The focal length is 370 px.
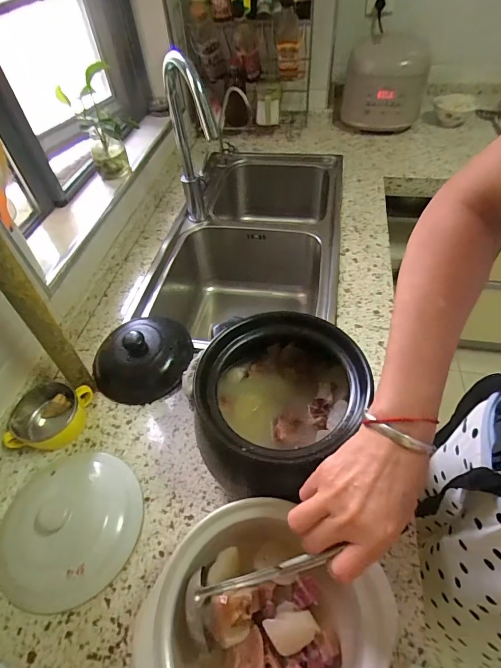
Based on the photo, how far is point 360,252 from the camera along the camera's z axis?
2.620 ft

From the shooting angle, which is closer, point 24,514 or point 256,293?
point 24,514

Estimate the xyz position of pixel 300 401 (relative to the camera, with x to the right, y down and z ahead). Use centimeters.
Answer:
(7.0, 9.4, 51.2)

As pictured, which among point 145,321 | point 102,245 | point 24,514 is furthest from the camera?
point 102,245

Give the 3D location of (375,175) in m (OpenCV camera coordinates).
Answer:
(0.343, -0.436, 1.002)

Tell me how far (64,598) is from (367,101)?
1265mm

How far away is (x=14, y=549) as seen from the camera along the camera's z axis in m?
0.448

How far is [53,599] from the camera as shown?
16.51 inches

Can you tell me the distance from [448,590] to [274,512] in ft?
0.910

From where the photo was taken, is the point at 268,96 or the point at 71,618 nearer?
the point at 71,618

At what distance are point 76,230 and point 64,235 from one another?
2.8 cm

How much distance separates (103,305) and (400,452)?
627 mm

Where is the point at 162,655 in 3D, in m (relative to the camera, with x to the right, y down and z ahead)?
(-0.080, 0.293, 0.333)

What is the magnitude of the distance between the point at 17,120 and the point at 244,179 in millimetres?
630

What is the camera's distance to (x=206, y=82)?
3.549 feet

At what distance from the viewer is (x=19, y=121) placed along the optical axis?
0.643m

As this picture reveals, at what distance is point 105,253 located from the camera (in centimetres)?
75.9

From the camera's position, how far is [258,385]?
1.738 feet

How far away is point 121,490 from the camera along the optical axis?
50.7cm

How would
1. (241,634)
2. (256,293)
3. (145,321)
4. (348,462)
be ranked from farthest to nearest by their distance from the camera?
(256,293)
(145,321)
(241,634)
(348,462)

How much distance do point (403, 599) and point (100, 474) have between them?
1.341 feet

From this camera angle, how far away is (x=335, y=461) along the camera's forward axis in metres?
0.312

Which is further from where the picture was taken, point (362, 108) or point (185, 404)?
point (362, 108)
